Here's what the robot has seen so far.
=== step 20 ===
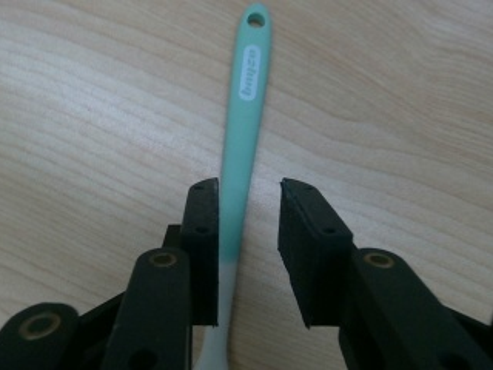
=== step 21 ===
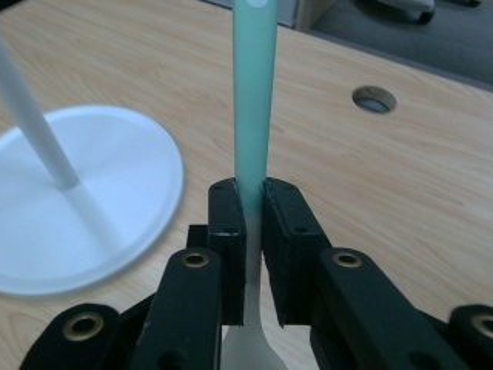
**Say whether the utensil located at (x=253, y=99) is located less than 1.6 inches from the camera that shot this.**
No.

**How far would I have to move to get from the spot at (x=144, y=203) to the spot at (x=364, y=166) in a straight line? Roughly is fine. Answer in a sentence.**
In the real scene, the spot at (x=144, y=203) and the spot at (x=364, y=166) are separated by 8 inches, point to point.

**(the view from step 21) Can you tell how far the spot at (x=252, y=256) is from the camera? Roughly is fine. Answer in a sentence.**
The spot at (x=252, y=256) sits 4 inches from the camera.

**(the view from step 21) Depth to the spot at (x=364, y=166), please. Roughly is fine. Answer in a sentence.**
The spot at (x=364, y=166) is at a depth of 13 inches.

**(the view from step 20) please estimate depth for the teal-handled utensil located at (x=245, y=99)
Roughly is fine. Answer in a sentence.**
The distance between the camera and the teal-handled utensil located at (x=245, y=99) comes out to 5 inches.

